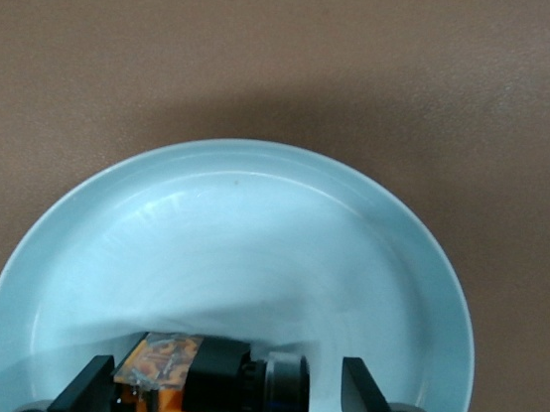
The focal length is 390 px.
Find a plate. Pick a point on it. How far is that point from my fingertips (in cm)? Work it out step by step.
Where the fingertips would meet: at (228, 378), depth: about 16.4 cm
Plate: at (263, 243), depth: about 14.6 cm
Forward = object depth - fingertip depth = 14.6 - 16.4 = -1.8 cm
Right of the fingertips: about 1.5 cm
Down from the fingertips: about -5.8 cm
Distance = sqrt(forward^2 + right^2 + down^2) = sqrt((-1.8)^2 + 1.5^2 + (-5.8)^2) = 6.3 cm
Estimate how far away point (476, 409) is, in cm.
17.4
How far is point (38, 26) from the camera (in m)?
0.134
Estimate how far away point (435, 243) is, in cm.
13.6
